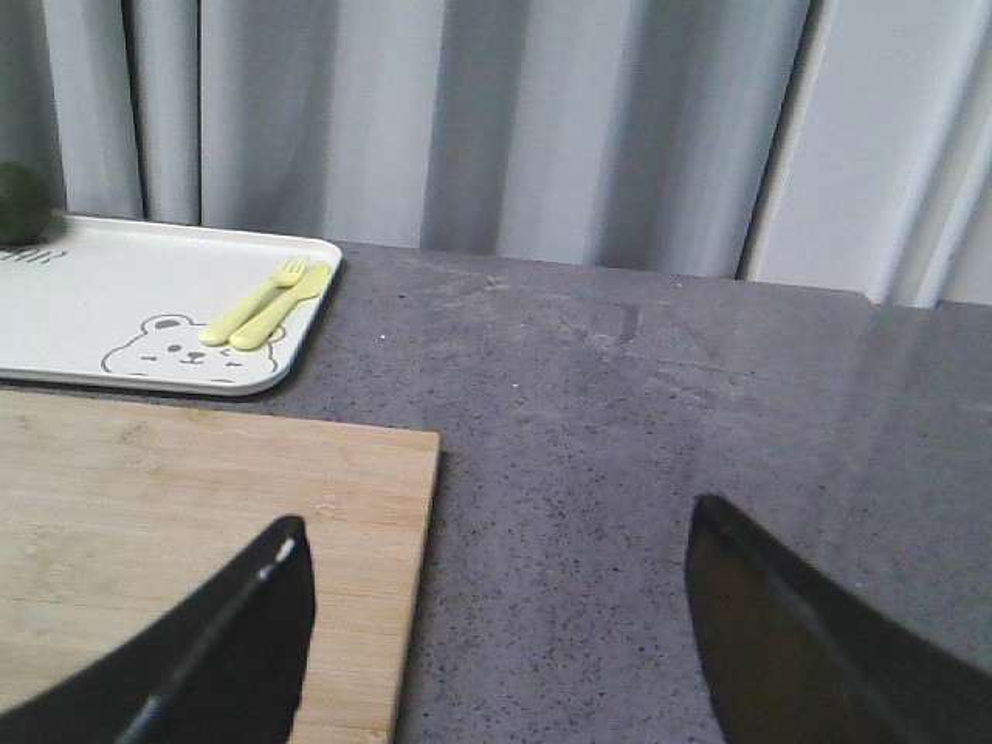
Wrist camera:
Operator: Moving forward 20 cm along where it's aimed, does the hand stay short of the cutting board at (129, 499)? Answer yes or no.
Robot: yes
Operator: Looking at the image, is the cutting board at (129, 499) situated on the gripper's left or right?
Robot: left
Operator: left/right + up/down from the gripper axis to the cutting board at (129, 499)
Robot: left: 18.7 cm and down: 13.4 cm
